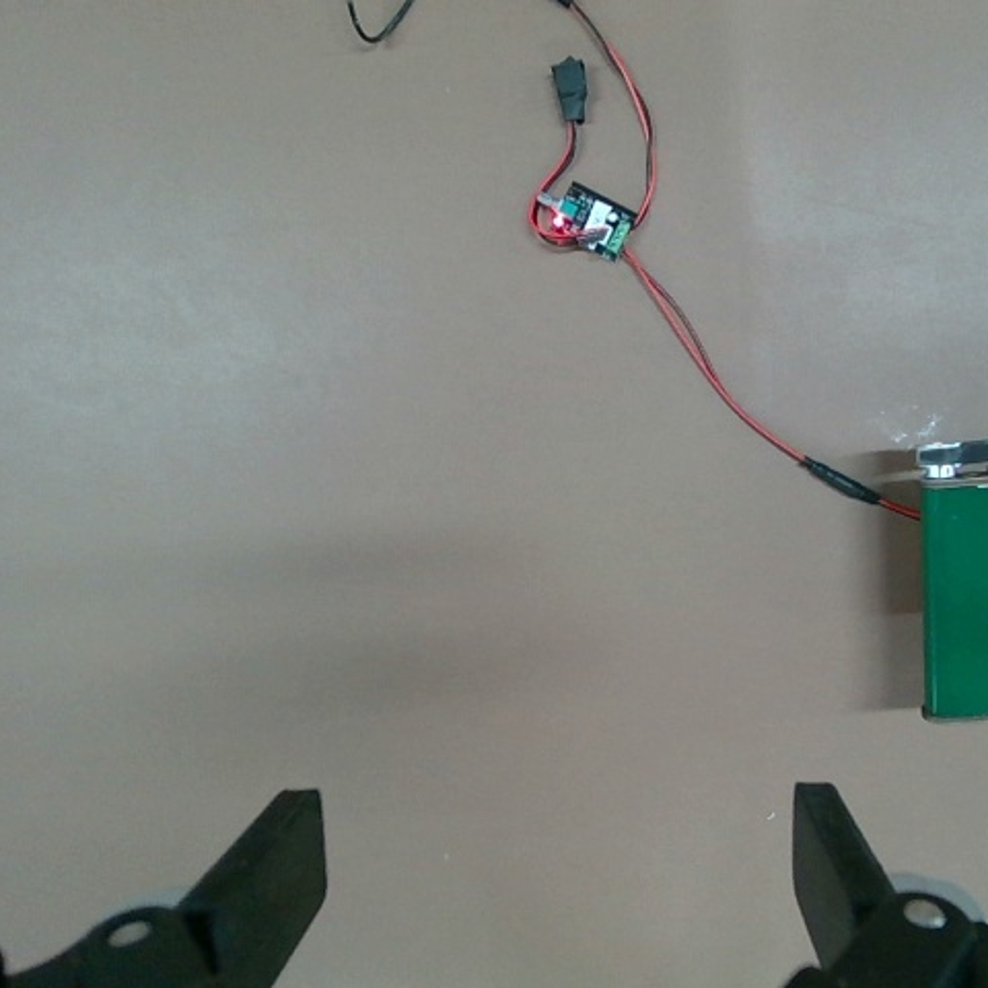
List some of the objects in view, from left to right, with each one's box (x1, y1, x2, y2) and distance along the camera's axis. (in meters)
- black wire connector: [552, 58, 589, 123], 0.511 m
- small green circuit board: [554, 183, 636, 261], 0.529 m
- black wire connector: [801, 457, 881, 504], 0.555 m

